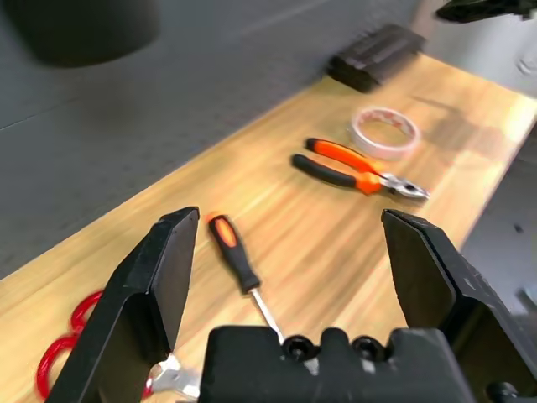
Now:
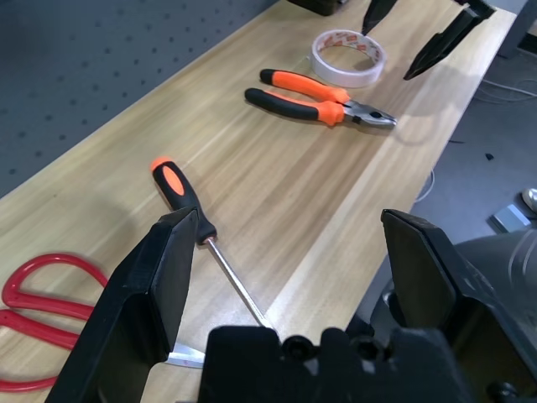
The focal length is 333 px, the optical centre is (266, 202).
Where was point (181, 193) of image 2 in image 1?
[231, 245]
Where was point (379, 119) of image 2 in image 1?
[413, 192]
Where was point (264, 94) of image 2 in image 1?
[308, 160]
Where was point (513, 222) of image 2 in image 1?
out of view
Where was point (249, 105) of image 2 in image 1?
[294, 169]
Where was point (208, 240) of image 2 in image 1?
[251, 291]
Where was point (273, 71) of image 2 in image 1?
[317, 140]
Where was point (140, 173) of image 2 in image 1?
hidden
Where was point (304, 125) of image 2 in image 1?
[343, 191]
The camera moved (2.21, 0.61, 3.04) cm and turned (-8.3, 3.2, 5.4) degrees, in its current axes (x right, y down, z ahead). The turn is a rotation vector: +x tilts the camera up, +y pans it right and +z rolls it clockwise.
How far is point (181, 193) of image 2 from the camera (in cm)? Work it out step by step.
In image 1: (231, 245)
Lens distortion: small
Corrected for the turn = (231, 245) rotated by (8.3, -3.2, -5.4) degrees = (214, 201)
Shift in x = 214 - 181 = 33 px
Pixels from centre = 214 - 266 = -52 px
Depth = (focal length * move right - pixels from centre * move ahead) / shift = (333 * 2.21 - (-52) * 3.04) / 33 = (735.93 - (-158.08)) / 33 = 894.01 / 33 = 27.1 cm
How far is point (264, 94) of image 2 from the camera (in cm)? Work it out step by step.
In image 1: (308, 160)
Lens distortion: small
Corrected for the turn = (308, 160) rotated by (8.3, -3.2, -5.4) degrees = (284, 107)
Shift in x = 284 - 264 = 20 px
Pixels from centre = 284 - 266 = 18 px
Depth = (focal length * move right - pixels from centre * move ahead) / shift = (333 * 2.21 - 18 * 3.04) / 20 = (735.93 - 54.72) / 20 = 681.21 / 20 = 34.1 cm
